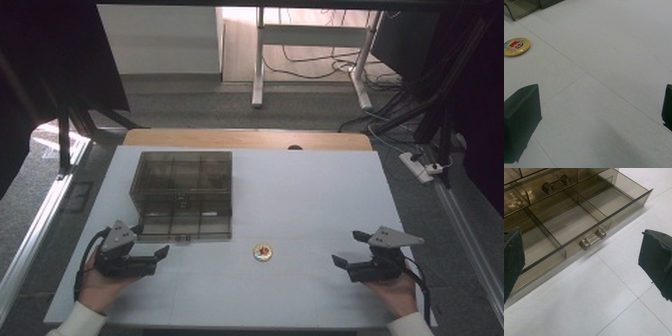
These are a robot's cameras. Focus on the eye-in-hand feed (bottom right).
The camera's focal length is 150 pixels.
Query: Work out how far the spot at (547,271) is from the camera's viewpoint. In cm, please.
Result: approximately 16.5 cm
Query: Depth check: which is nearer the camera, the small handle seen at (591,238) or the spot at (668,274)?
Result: the spot at (668,274)
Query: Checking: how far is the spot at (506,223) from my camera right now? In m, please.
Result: approximately 0.190 m
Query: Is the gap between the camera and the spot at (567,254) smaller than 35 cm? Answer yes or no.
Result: yes
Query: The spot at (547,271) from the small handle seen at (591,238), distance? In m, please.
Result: approximately 0.063 m
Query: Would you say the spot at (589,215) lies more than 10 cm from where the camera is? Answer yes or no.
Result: yes
